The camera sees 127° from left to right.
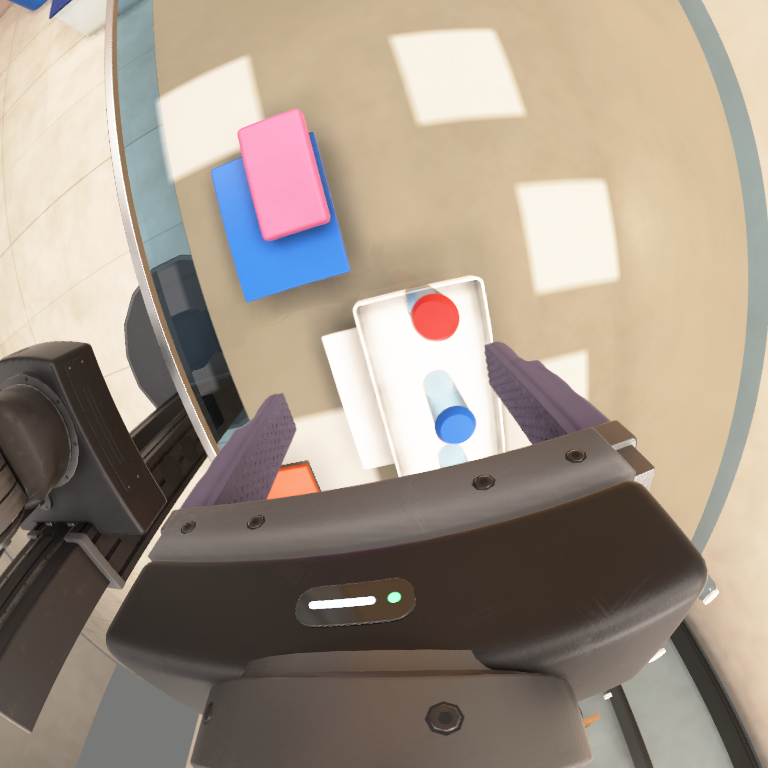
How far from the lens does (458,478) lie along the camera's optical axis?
2.73 inches

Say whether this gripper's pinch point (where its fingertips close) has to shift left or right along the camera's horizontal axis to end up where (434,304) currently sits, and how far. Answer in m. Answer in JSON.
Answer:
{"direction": "right", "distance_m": 0.032}

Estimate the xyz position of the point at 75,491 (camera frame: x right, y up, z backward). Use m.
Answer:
(-0.444, -0.155, -0.344)

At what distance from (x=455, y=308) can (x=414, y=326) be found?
0.102 feet

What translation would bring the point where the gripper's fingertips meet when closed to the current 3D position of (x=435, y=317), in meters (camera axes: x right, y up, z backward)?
(0.033, 0.047, -0.041)

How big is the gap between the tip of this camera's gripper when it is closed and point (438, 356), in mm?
189

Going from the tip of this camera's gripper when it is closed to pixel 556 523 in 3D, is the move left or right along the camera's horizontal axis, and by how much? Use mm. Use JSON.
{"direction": "right", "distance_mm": 27}

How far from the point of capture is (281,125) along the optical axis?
0.265 m

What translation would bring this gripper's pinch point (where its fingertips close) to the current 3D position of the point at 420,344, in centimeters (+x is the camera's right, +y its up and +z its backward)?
(3.7, 4.4, -17.2)

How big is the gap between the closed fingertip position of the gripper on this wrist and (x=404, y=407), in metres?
0.201

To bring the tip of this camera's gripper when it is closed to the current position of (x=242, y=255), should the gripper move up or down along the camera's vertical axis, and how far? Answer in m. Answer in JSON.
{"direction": "up", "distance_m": 0.140}

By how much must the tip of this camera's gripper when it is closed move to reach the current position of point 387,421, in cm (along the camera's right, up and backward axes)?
(0.3, -3.9, -20.1)

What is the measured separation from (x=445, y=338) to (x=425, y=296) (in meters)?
0.032

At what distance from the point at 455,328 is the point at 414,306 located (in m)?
0.032

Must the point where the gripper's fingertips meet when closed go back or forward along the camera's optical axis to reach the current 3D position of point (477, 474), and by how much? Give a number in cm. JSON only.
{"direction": "back", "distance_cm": 11.7}

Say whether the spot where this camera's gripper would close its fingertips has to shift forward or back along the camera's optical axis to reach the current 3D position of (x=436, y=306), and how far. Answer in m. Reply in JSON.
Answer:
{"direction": "forward", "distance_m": 0.038}

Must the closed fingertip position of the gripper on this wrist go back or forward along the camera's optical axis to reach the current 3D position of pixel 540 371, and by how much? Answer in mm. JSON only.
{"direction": "back", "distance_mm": 57}

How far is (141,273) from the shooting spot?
32.7 centimetres

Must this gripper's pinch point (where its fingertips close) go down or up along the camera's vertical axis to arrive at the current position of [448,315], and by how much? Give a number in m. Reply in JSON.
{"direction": "up", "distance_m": 0.048}

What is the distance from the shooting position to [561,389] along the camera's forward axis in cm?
11.2
